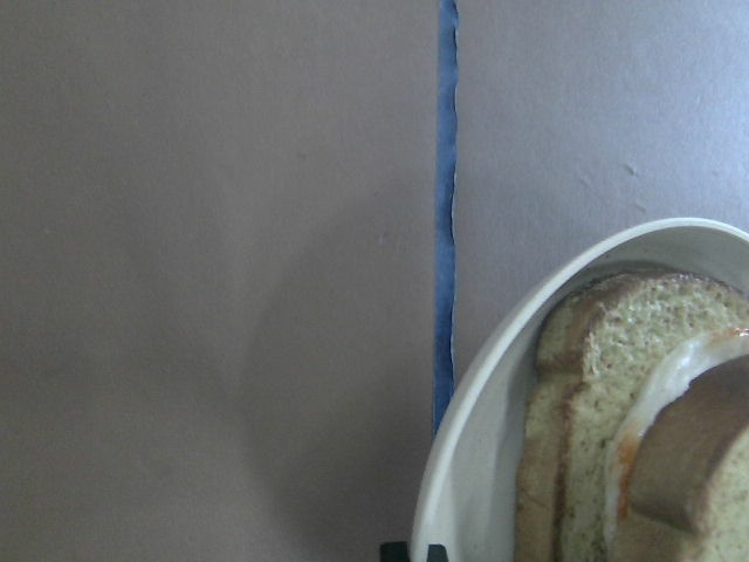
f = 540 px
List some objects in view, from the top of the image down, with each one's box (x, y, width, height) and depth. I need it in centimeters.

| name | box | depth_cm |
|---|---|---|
| blue tape strip | [433, 0, 26, 432] | 22.8 |
| bread slice | [515, 270, 234, 292] | 16.0 |
| bread slice | [610, 356, 139, 206] | 13.8 |

